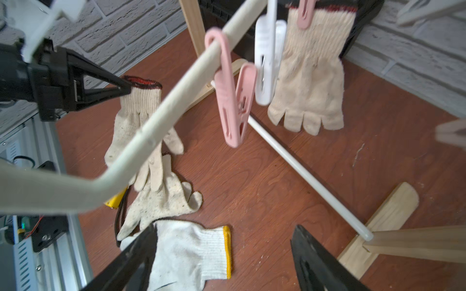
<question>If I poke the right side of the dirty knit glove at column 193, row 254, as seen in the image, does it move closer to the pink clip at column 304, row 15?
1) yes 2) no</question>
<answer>2)</answer>
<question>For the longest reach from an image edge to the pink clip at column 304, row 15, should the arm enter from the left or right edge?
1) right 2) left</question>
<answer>2)</answer>
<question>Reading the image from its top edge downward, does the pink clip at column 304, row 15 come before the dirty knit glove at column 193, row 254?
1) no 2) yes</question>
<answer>2)</answer>
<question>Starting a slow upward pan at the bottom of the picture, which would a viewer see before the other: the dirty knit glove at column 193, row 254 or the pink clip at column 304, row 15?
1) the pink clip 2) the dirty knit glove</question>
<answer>2)</answer>
